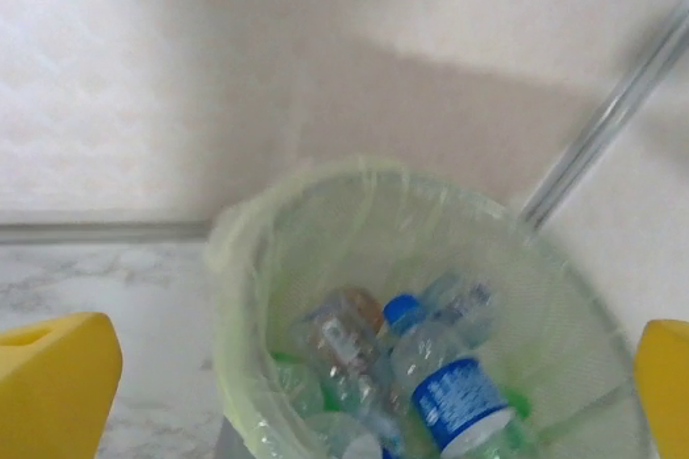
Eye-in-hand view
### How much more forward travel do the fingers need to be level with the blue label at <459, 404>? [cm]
15.0 centimetres.

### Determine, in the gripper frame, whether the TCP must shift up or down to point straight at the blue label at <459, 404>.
Down.

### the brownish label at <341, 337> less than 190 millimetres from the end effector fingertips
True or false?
False.

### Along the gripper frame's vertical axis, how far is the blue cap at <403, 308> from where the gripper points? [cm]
Down by 20.8 centimetres.

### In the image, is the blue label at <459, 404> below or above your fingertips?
Below.

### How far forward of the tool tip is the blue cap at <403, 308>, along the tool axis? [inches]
9.1 inches.

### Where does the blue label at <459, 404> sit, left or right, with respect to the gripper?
Right.

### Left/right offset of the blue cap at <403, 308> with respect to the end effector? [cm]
Right by 1.9 centimetres.

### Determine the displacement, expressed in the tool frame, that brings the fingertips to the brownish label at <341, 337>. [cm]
Left by 2.7 centimetres, down by 20.7 centimetres, forward by 20.0 centimetres.

